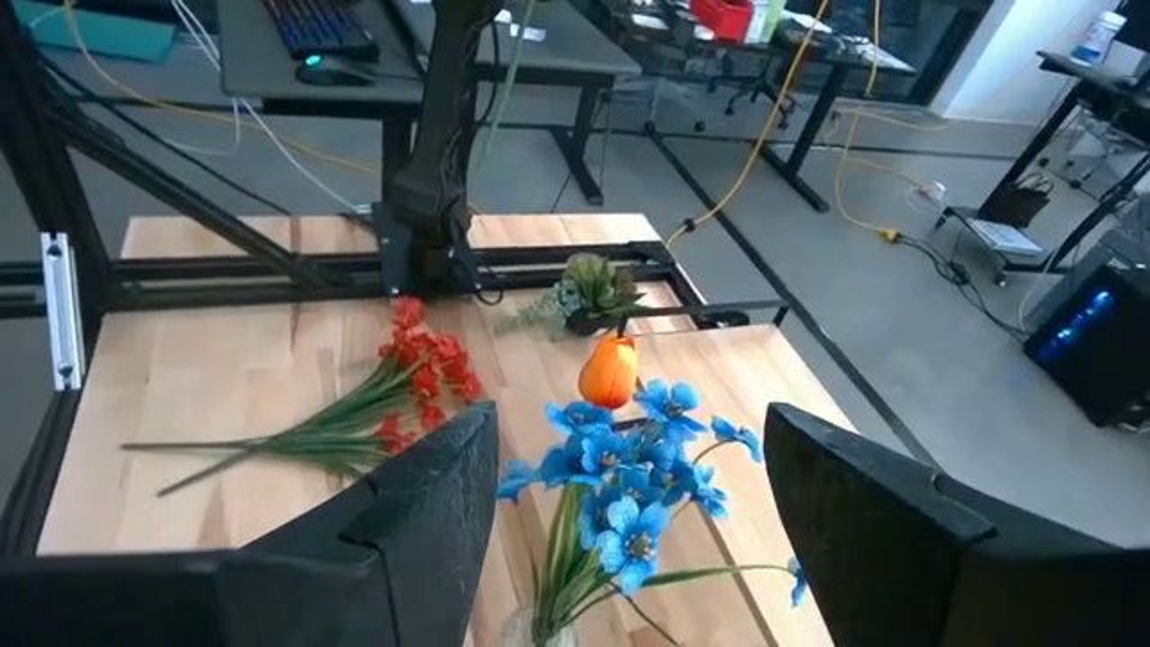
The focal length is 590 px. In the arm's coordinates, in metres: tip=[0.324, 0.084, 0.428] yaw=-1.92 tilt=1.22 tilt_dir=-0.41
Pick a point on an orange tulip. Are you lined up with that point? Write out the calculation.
Orange tulip: at (608, 374)
Spot straight below the gripper: below the picture
Gap right in the picture ≈ 0.024 m
Gap up in the picture ≈ 0.156 m
Picture right, in the arm's axes = (cos(yaw), sin(yaw)) = (cos(-1.92), sin(-1.92)) = (-0.342, -0.940)
Picture up, in the arm's axes = (-sin(yaw), cos(yaw)) = (0.940, -0.342)
Move = gap right × picture right + gap up × picture up = 0.024 × (-0.342, -0.940) + 0.156 × (0.940, -0.342) = (0.138, -0.076) m
Target = tip + move = (0.324, 0.084) + (0.138, -0.076) = (0.462, 0.008) m
Distance to move = √(0.138² + (-0.076)²) = 0.158 m
Lined up (within 0.02 m)? 0.158 ≥ 0.02, so no
